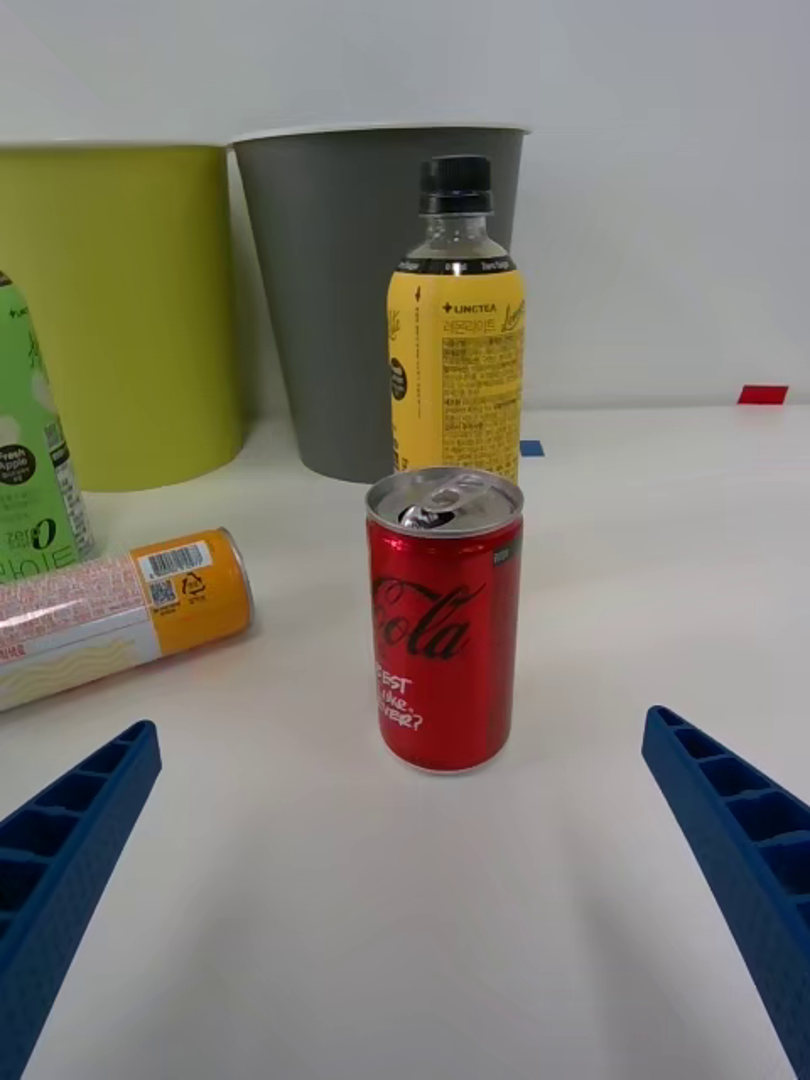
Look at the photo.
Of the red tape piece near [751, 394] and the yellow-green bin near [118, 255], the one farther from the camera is the red tape piece.
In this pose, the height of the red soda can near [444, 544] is 105 mm.
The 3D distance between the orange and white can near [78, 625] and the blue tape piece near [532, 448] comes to 381 mm.
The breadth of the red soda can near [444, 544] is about 48 mm.
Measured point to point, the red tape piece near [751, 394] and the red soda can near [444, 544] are 564 mm apart.
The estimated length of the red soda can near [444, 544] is 110 mm.
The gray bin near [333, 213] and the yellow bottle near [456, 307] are 167 mm apart.
